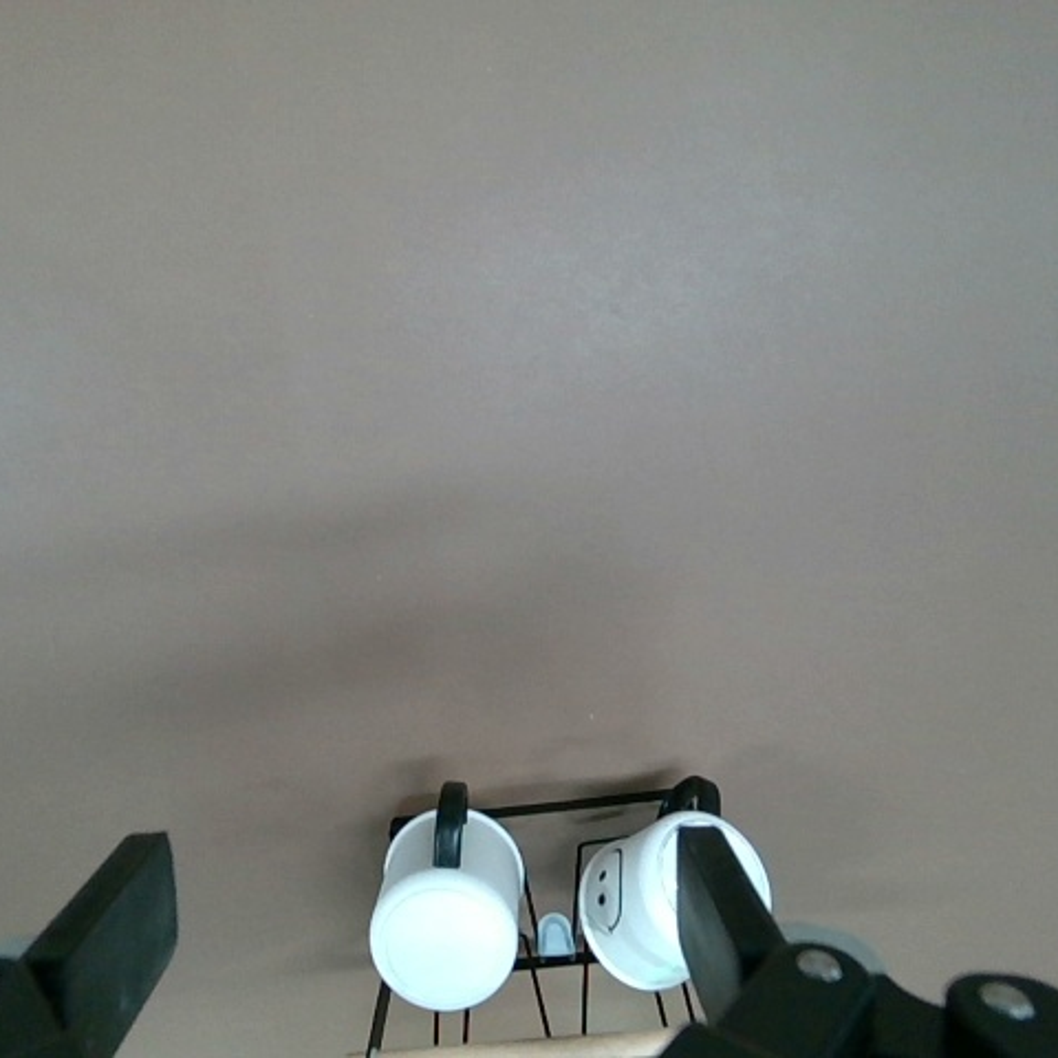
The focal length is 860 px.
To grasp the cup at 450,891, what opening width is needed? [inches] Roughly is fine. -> ~3 inches
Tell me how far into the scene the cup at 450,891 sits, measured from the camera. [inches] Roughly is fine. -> ~19 inches
